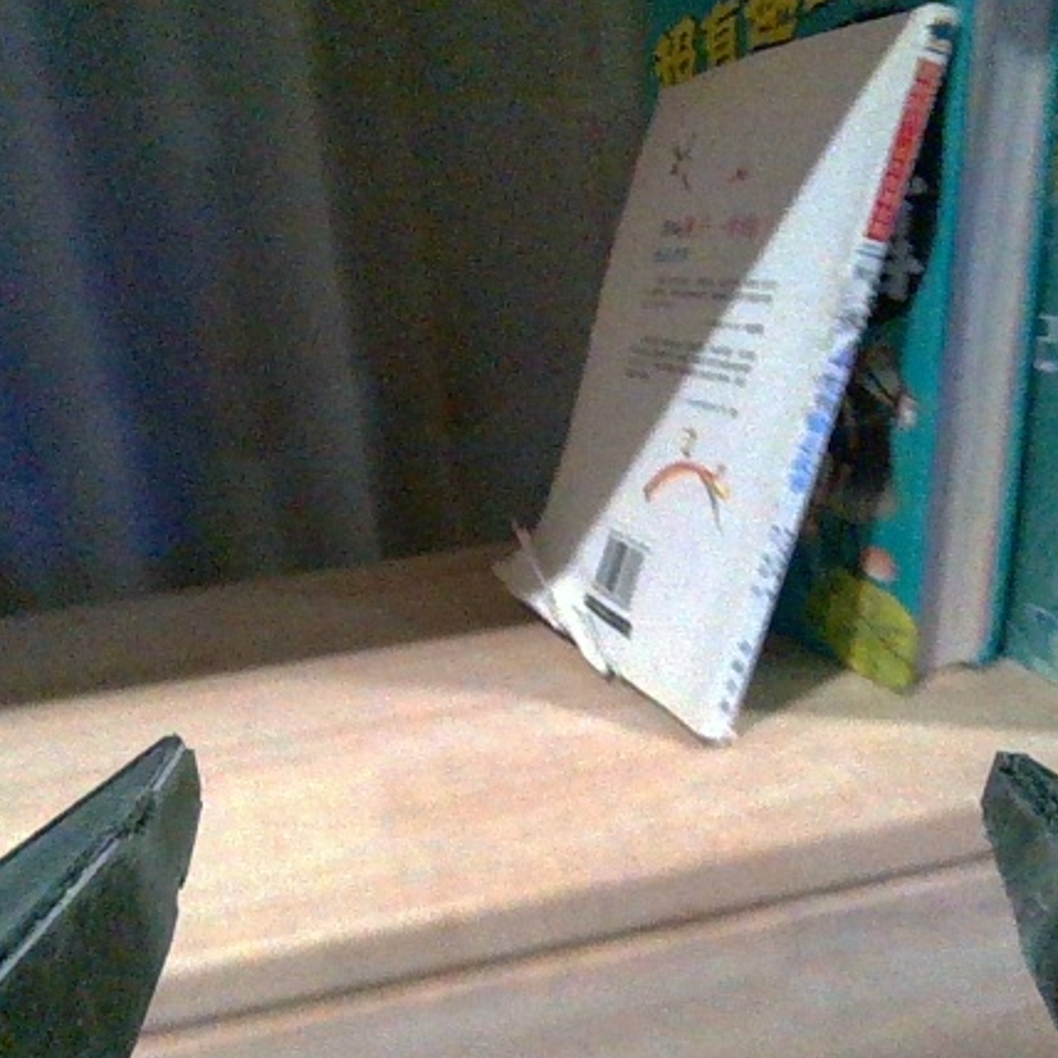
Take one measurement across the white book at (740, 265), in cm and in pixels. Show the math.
Real size ≈ 20.4 cm
Opposite edges: (610, 674), (813, 38)
Apparent size = √((813 - 610)² + (674 - 38)²) = 668 px
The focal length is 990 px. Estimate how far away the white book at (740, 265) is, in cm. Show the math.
Distance = focal length · real size / apparent size = 990 · 20.4 / 668 = 30.2 cm
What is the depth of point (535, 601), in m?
0.390
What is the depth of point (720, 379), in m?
0.307
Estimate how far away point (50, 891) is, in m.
0.075
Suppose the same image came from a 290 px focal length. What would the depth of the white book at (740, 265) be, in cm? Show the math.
Distance = focal length · real size / apparent size = 290 · 20.4 / 668 = 8.9 cm
